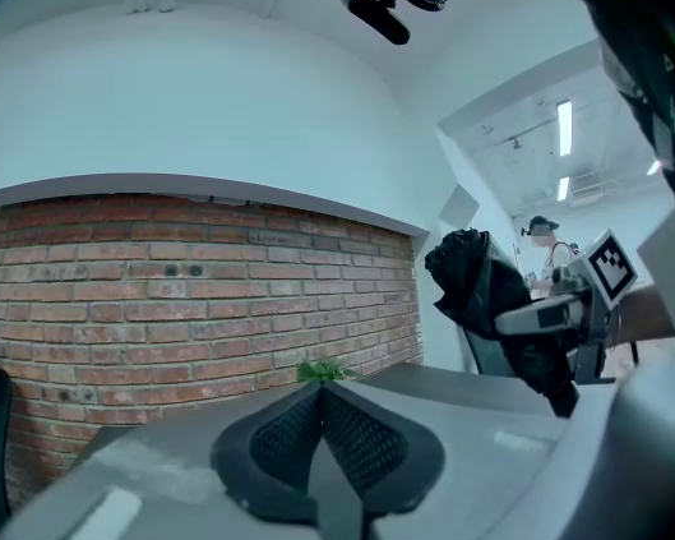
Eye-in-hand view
how far away is the point at 461,239 from the camera in this shot
1) 22.5 cm
2) 13.7 cm
3) 8.4 cm
4) 36.8 cm
1
I need to know which is nearer the camera, the point at 306,259 or the point at 267,180.
1) the point at 306,259
2) the point at 267,180
2
closer to camera: the point at 388,273 or the point at 198,115?
1) the point at 198,115
2) the point at 388,273
1
Q: distance between the point at 299,247 and the point at 198,115?
1) 5.9 cm
2) 25.6 cm
3) 53.3 cm
4) 12.3 cm
3
What distance is the point at 269,331 from the camera at?
1) 55.2 cm
2) 26.8 cm
1
Could you tell me how far apart the point at 461,239 and the point at 269,331 really are?
1) 137.6 cm
2) 54.0 cm
3) 86.2 cm
4) 33.8 cm
2
